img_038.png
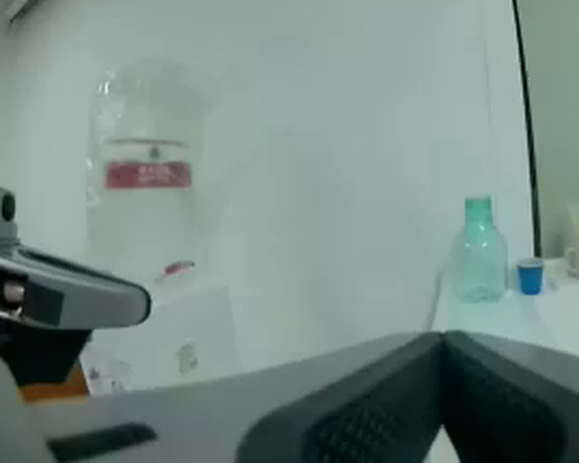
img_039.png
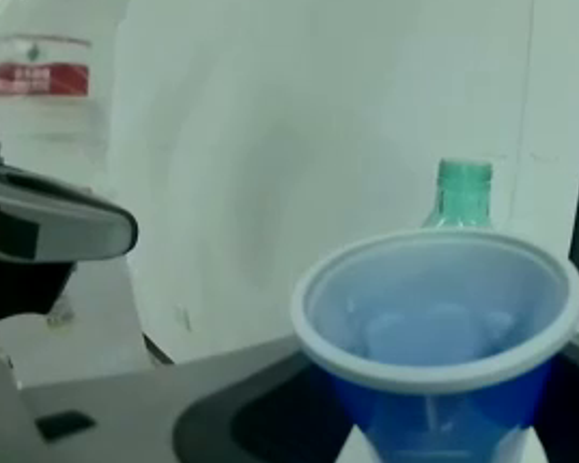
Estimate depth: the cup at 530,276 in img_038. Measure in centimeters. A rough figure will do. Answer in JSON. {"result_cm": 60}
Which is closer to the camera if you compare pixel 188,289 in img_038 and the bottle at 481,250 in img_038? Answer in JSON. {"result": "bottle at 481,250 in img_038"}
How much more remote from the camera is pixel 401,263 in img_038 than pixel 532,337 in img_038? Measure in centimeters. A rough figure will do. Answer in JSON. {"result_cm": 41}
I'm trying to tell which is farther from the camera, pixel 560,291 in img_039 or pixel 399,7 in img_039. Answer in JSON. {"result": "pixel 399,7 in img_039"}
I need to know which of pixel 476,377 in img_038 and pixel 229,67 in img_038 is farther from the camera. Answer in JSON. {"result": "pixel 229,67 in img_038"}
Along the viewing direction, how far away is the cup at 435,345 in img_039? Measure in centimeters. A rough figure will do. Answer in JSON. {"result_cm": 12}
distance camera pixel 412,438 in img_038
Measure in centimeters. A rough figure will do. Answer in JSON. {"result_cm": 9}
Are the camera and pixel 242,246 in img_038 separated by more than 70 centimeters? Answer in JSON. {"result": true}
